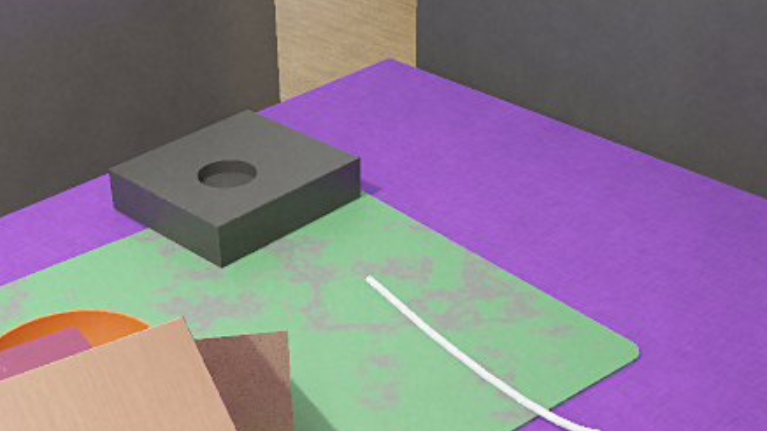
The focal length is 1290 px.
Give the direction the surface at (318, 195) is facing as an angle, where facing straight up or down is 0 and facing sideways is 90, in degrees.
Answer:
90
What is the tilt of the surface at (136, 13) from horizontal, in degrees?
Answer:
90
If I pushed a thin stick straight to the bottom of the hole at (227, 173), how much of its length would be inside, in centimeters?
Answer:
1.1
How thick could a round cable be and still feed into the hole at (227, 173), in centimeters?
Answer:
4.6
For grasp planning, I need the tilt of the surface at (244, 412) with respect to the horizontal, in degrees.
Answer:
90
